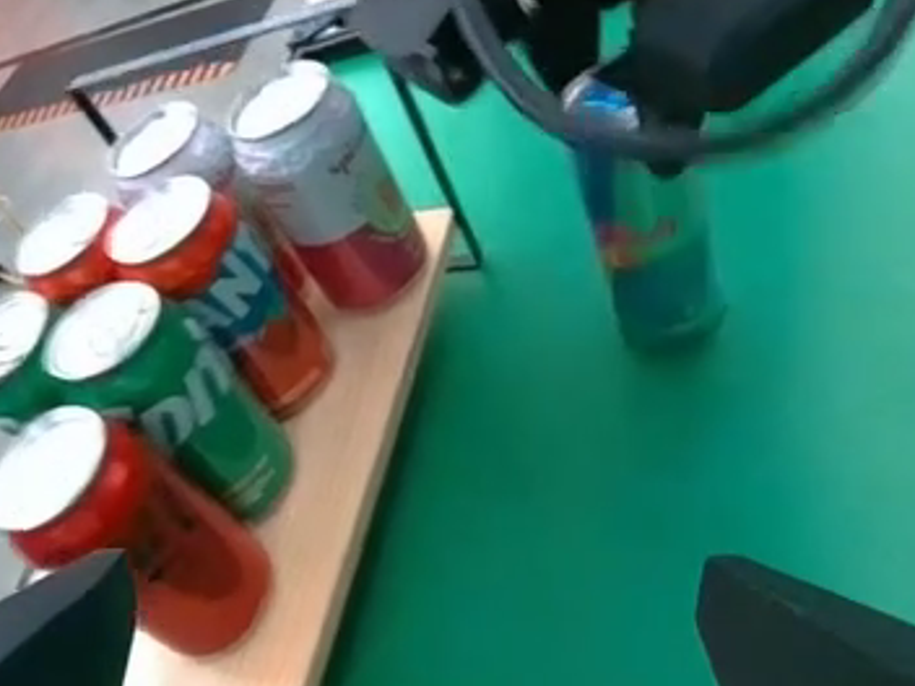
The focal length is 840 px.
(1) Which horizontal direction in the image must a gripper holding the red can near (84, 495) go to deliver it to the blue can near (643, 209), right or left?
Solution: right
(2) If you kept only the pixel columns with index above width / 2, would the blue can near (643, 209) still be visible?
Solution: yes
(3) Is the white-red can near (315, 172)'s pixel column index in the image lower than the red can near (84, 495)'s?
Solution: no
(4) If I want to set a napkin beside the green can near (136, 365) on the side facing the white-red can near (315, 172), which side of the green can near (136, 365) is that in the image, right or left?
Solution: right
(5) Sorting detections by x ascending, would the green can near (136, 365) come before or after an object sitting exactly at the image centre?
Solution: before
